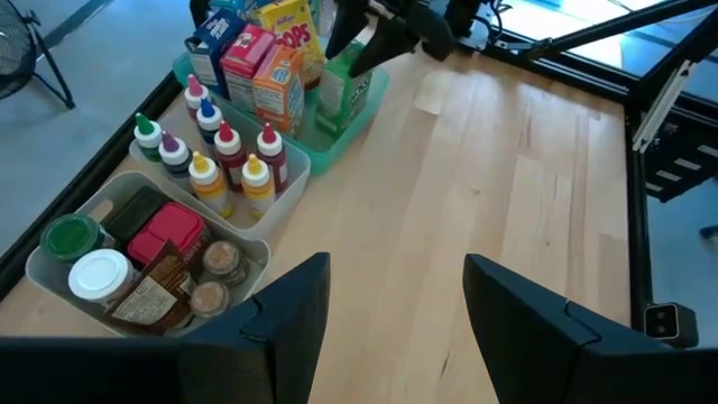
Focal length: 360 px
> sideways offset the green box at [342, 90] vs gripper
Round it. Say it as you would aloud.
four centimetres left
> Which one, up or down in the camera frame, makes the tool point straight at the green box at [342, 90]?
up
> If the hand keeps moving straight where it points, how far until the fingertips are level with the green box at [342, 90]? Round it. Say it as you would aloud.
thirty-eight centimetres
